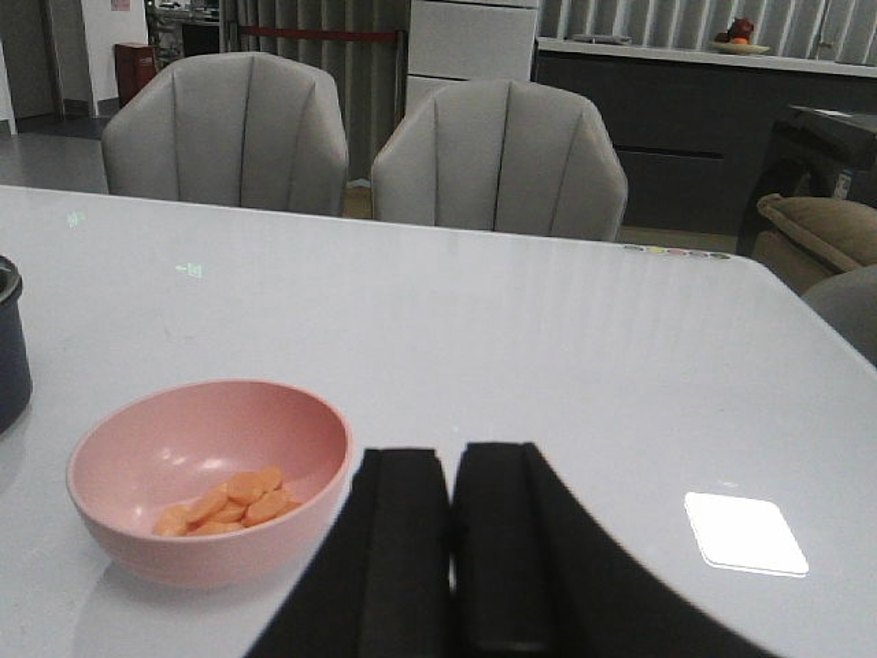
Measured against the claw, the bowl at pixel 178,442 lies left.
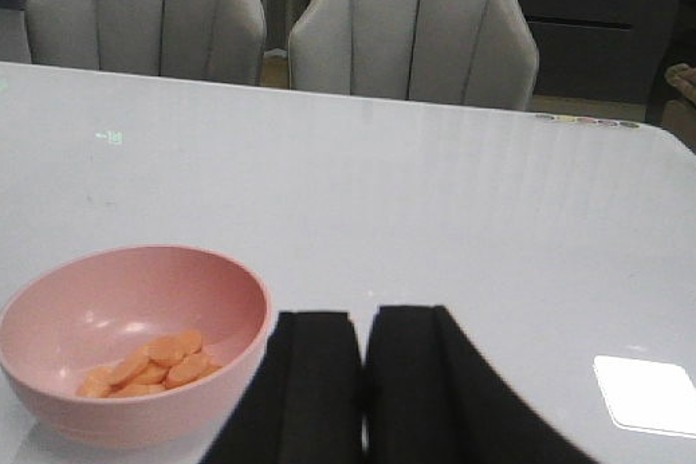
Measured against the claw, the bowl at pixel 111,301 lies left.
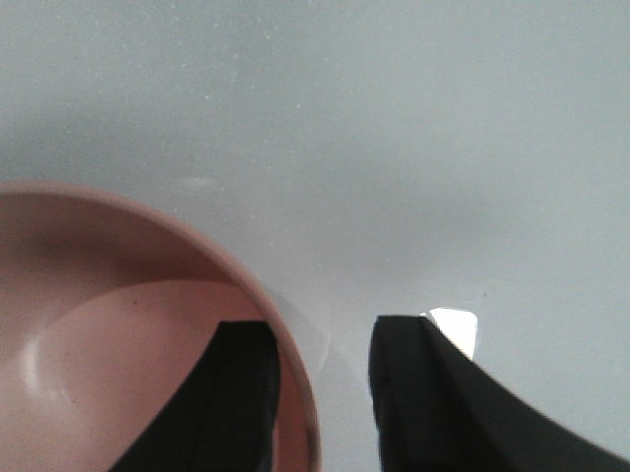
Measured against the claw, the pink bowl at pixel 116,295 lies left.
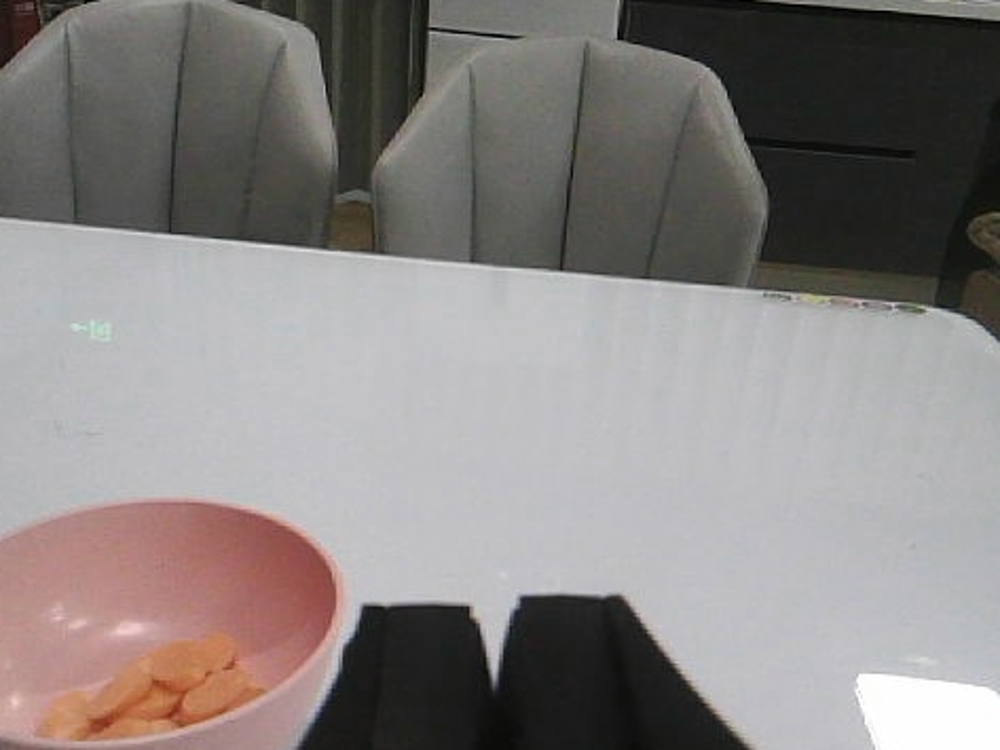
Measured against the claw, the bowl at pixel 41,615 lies left.
